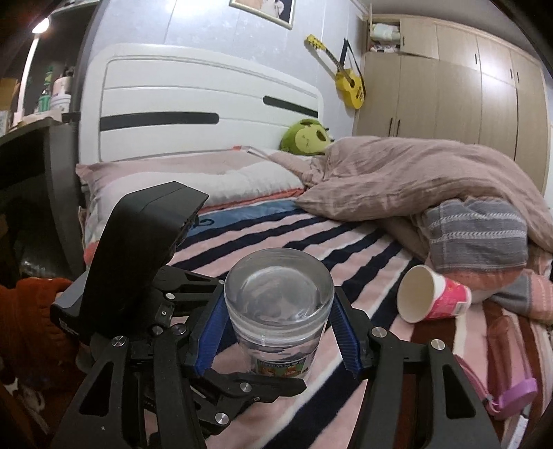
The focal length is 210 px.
Give a pixel on a paper cup, and its distance along the optical axis in centimetres.
(432, 297), 21.0 centimetres
